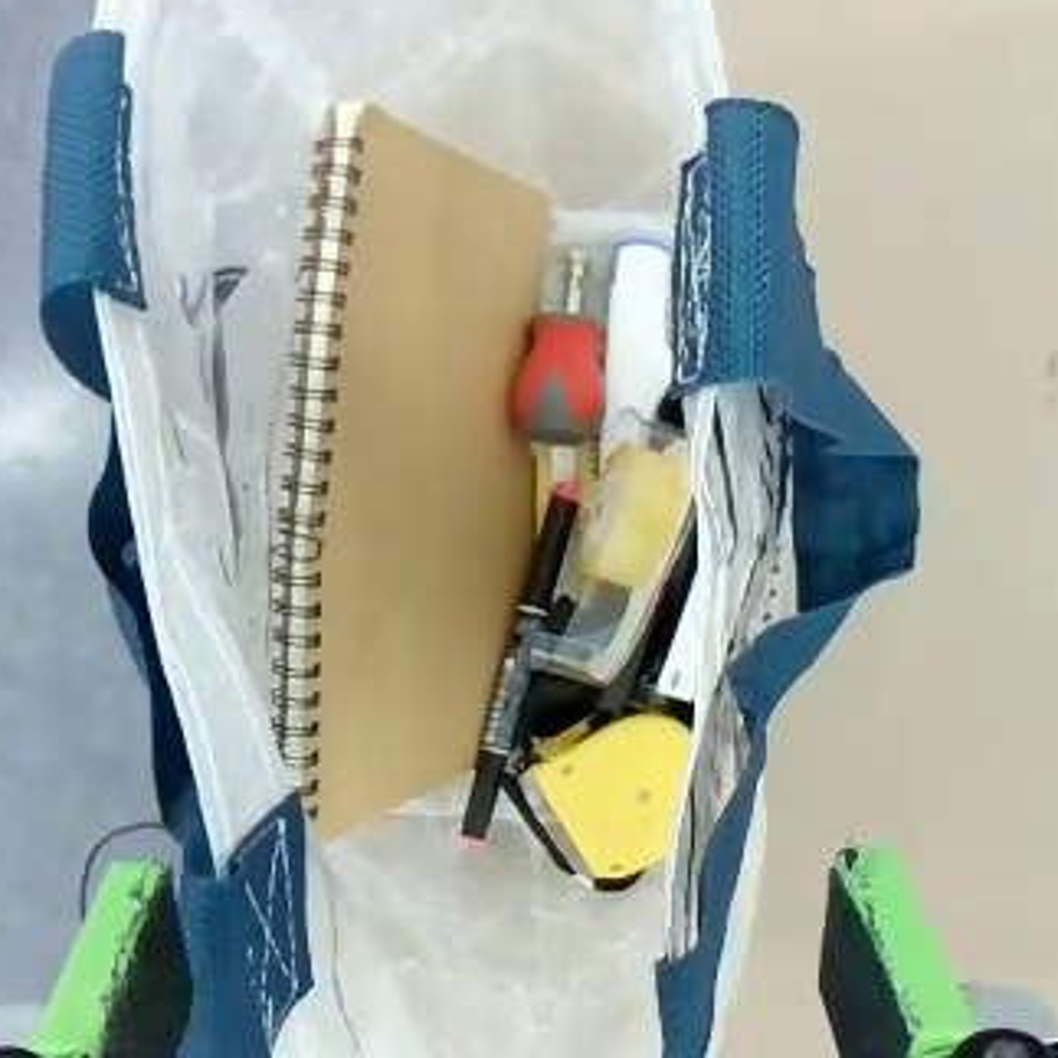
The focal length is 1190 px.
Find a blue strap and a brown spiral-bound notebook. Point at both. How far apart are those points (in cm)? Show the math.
Blue strap: pixel (741, 276), depth ~ 16.1 cm
Brown spiral-bound notebook: pixel (407, 473), depth ~ 36.0 cm
Offset in the image plane ~ 6.5 cm
Depth offset = 36.0 - 16.1 = 19.9 cm
Straight-line distance = sqrt(offset in the image plane**2 + depth offset**2) = sqrt(6.5**2 + 19.9**2) = 20.9 cm
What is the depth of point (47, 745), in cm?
131.8
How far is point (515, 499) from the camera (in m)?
0.438
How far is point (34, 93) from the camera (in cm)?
125.4
